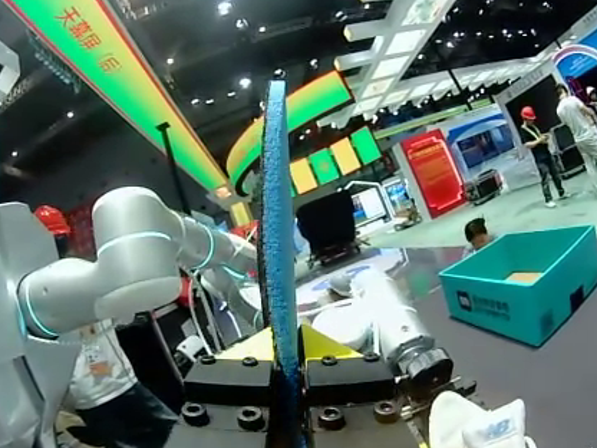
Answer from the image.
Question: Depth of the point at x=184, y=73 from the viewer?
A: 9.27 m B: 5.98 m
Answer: B

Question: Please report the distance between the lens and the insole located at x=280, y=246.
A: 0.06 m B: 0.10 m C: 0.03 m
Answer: B

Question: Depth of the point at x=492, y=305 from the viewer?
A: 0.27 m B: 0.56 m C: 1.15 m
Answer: B

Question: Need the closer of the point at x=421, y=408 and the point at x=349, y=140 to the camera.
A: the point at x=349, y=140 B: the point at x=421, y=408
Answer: B

